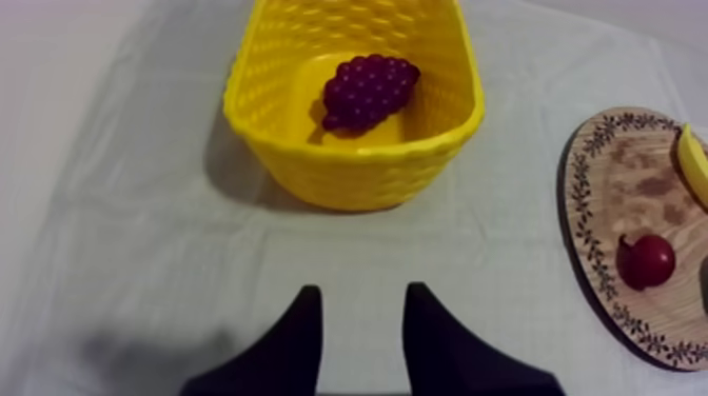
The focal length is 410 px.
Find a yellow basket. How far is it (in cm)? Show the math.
Location: (348, 174)
Edges: (223, 105), (484, 105)
Size in pixels = 484 - 223 = 261 px
Real size: about 18.3 cm
Depth = focal length * real size / size in pixels = 410 * 18.3 / 261 = 28.7 cm
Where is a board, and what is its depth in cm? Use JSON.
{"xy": [590, 211], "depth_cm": 34.6}
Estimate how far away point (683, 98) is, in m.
0.436
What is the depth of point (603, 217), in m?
0.344
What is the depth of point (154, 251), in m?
0.337
